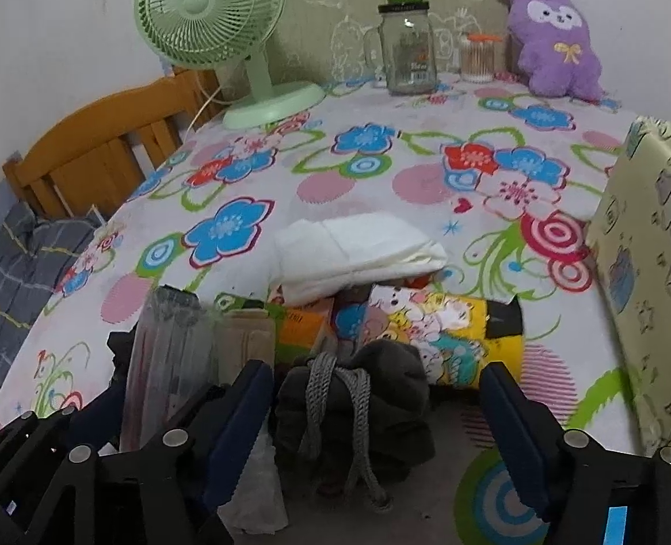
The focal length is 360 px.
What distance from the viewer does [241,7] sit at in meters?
0.335

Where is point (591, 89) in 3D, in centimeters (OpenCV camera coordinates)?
(35.9, -26.9, 36.1)

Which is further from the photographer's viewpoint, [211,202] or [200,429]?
[211,202]

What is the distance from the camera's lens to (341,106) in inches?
18.40

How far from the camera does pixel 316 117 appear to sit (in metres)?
0.454

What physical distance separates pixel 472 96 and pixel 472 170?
22.3 centimetres

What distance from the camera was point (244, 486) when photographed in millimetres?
111

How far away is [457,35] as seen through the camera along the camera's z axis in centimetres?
48.4

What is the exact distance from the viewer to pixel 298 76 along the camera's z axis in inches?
23.29

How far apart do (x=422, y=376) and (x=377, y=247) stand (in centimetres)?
9.0

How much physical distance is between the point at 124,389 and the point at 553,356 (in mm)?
203

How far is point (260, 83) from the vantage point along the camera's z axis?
0.495 m

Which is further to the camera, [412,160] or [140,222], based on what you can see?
[140,222]

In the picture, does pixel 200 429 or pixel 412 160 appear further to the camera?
pixel 412 160

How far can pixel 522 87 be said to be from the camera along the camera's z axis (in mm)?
434

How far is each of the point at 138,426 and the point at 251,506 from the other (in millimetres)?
57

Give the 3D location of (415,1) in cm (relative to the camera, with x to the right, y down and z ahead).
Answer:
(9.5, -36.4, 36.4)
